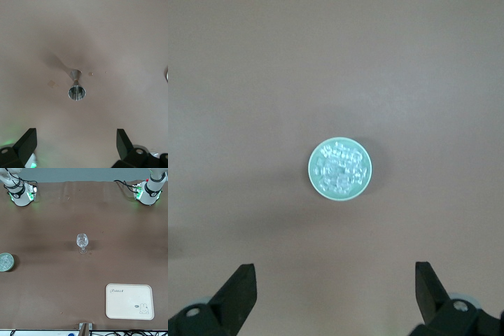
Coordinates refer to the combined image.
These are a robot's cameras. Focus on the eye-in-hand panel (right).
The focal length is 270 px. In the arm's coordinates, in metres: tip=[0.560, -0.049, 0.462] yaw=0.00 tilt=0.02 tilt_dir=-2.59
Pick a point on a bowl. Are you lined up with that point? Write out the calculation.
Bowl: pixel (340, 168)
Spot straight below the gripper: (350, 171)
Error right in the image ≈ -0.020 m
Error up in the image ≈ 0.007 m
Image right, in the arm's axes = (cos(yaw), sin(yaw)) = (cos(0.00), sin(0.00)) = (1.000, 0.000)
Image up, in the arm's axes = (-sin(yaw), cos(yaw)) = (0.000, 1.000)
Move = error right · image right + error up · image up = -0.020 · (1.000, 0.000) + 0.007 · (0.000, 1.000) = (-0.020, 0.007) m
New position = tip + move = (0.560, -0.049) + (-0.020, 0.007) = (0.540, -0.042) m
Distance to move = √((-0.020)² + 0.007²) = 0.021 m
Lined up (within 0.02 m)? 0.021 ≥ 0.02, so no
